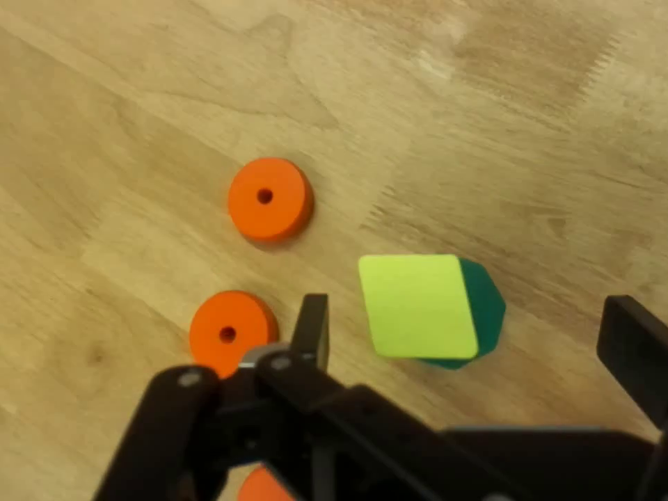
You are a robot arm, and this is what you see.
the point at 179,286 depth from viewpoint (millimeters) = 235
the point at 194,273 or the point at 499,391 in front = point at 499,391
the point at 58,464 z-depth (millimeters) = 236
